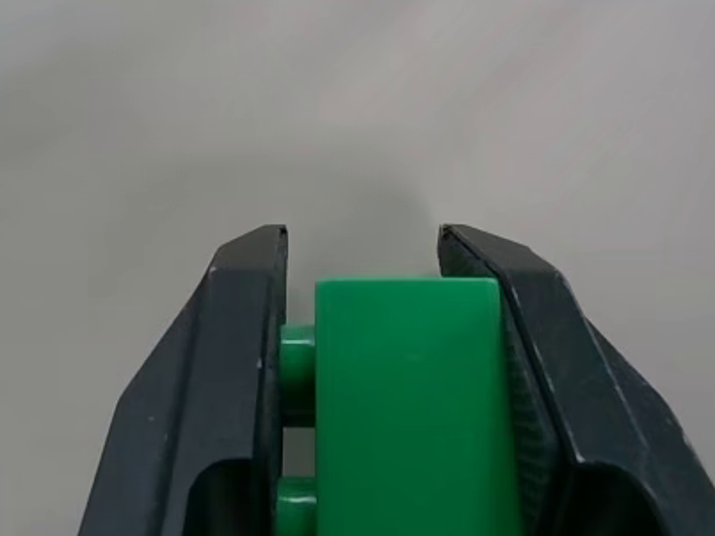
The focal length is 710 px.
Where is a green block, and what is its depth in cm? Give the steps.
Position in the image: (420, 442)
Endpoints: (316, 455), (515, 450)
Apparent span = sqrt((515 - 316)**2 + (455 - 450)**2) = 199 px
Real span ~ 2.0 cm
Distance = focal length * real span / apparent span = 710 * 2.0 / 199 = 7.1 cm
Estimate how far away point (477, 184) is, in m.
0.113
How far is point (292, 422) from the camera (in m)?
0.077
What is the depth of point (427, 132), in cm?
11.7
